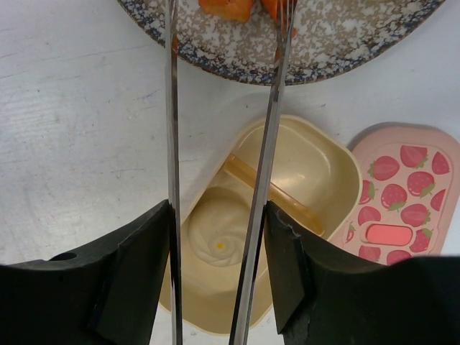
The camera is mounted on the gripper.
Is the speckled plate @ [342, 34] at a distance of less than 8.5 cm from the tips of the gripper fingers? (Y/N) N
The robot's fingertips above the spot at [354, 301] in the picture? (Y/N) Y
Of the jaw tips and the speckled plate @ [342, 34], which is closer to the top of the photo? the speckled plate @ [342, 34]
